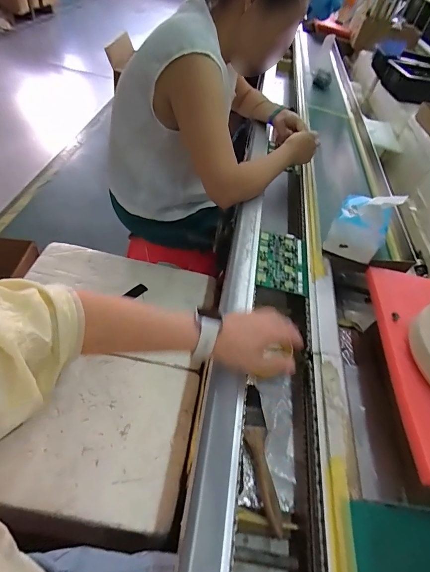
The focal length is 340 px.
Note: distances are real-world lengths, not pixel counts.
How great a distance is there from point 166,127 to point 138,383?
0.559m

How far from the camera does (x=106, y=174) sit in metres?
1.468

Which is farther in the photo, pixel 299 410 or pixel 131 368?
pixel 131 368

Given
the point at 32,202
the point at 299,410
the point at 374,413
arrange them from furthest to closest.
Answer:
the point at 32,202, the point at 374,413, the point at 299,410

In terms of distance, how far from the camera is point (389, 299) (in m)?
0.576

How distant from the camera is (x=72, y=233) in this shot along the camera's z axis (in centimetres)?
154.4

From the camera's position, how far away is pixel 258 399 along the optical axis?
0.531 metres

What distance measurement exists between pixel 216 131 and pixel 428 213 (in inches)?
22.94

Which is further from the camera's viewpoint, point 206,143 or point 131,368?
point 206,143

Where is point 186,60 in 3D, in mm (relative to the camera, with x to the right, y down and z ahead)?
(-54, -431, 652)

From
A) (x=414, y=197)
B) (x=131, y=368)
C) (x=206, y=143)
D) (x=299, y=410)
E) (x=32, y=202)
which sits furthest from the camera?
(x=32, y=202)

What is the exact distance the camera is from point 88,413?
24.25 inches

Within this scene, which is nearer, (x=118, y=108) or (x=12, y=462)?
(x=12, y=462)

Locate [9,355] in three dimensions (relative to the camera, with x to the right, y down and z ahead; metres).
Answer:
(-0.175, 0.059, 0.290)

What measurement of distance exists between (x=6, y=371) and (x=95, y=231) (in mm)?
1327

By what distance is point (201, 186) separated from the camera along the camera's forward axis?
0.875 metres

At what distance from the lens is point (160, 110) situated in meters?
0.736

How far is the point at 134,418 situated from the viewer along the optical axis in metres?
0.628

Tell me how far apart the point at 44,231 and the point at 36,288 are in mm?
1340

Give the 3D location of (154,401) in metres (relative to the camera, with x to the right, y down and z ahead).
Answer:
(-0.117, 0.223, 0.659)

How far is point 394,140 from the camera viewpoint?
1166 mm

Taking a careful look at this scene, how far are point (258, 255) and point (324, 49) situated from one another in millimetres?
1252

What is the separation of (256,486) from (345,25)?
98.87 inches
